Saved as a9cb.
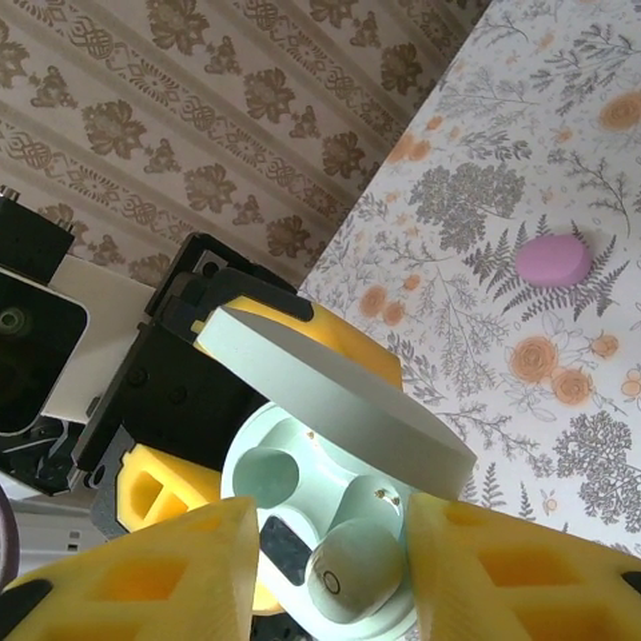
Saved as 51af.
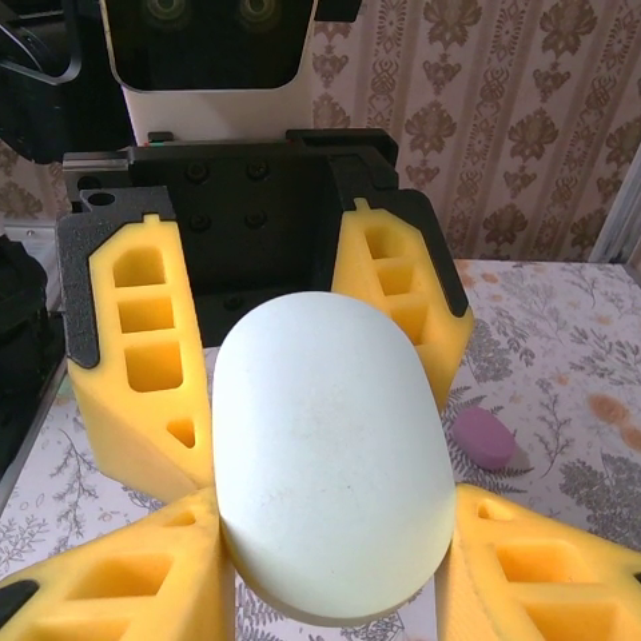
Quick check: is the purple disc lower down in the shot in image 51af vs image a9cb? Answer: yes
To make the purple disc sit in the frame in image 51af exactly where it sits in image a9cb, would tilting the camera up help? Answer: no
